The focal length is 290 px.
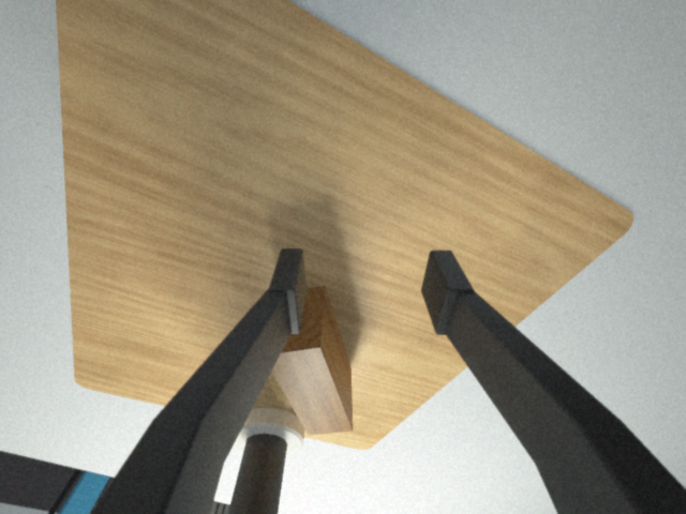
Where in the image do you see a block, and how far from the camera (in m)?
(317, 369), 0.201 m

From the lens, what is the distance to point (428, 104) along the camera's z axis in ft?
0.54

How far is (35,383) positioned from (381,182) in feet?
1.41

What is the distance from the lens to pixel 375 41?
15.0 cm

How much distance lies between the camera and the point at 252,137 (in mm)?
175

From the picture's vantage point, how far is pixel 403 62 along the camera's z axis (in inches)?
6.11

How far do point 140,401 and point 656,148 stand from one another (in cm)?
51.6

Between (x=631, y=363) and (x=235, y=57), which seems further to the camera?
(x=631, y=363)

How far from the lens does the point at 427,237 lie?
0.21m

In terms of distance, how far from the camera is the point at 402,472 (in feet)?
1.49

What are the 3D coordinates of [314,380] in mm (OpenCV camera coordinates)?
(-20, 89, 208)

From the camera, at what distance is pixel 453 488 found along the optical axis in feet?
1.62

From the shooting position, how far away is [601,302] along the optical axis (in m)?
0.25

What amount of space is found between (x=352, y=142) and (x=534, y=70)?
0.345ft

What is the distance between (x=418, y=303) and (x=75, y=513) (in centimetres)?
150.9

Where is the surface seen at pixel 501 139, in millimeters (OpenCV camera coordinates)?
(96, -72, 176)

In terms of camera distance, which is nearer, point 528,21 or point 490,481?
point 528,21

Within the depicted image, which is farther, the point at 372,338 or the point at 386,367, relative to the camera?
the point at 386,367
